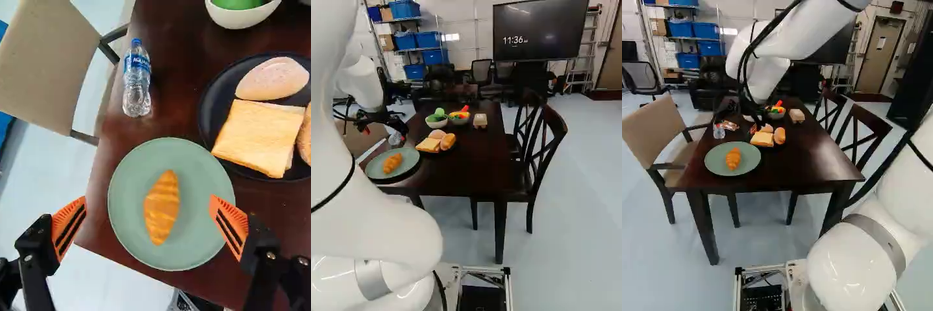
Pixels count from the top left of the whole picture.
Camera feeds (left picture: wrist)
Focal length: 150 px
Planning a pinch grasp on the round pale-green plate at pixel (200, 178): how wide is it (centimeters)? 25.6
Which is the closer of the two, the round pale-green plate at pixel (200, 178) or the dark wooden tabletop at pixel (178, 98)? round pale-green plate
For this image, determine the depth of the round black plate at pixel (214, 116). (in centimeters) 32.4
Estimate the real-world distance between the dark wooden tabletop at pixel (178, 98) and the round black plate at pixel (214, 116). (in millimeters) 95
